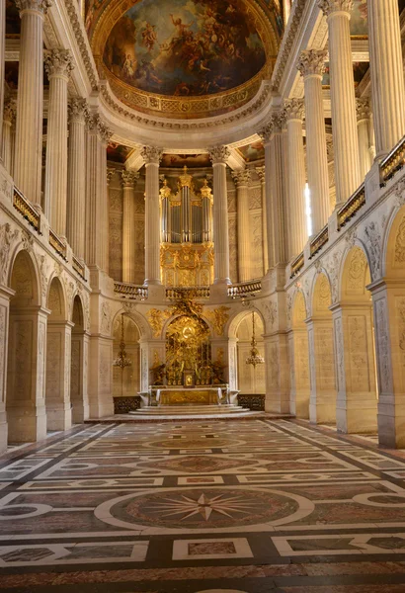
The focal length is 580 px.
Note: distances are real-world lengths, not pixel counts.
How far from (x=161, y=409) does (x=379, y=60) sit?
16.7m

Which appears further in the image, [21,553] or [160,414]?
[160,414]

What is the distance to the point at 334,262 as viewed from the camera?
1708cm

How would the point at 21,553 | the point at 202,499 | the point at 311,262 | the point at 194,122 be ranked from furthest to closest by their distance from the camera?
1. the point at 194,122
2. the point at 311,262
3. the point at 202,499
4. the point at 21,553

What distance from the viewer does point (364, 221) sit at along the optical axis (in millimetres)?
14250

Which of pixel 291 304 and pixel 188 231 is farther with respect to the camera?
pixel 188 231

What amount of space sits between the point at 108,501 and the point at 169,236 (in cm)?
2522

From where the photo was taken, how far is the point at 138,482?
876cm

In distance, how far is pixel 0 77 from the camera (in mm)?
13367

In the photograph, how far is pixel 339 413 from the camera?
53.9 ft

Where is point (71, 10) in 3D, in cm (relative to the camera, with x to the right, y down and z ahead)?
(-467, -1020, 2058)

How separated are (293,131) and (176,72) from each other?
30.9 feet

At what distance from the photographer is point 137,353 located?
31.7 meters

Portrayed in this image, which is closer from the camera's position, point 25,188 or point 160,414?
point 25,188

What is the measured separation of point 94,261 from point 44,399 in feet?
30.5

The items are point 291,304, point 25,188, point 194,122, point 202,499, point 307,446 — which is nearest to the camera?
point 202,499

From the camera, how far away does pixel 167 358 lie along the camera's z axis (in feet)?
96.2

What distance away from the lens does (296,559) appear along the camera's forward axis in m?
4.90

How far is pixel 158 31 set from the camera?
29641 mm

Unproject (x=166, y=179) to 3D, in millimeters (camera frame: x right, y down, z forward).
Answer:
(-2150, -6981, 34406)

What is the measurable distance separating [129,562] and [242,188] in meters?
29.9

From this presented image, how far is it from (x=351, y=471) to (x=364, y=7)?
18362mm

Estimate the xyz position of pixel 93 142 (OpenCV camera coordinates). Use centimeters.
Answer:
(-500, -703, 2642)
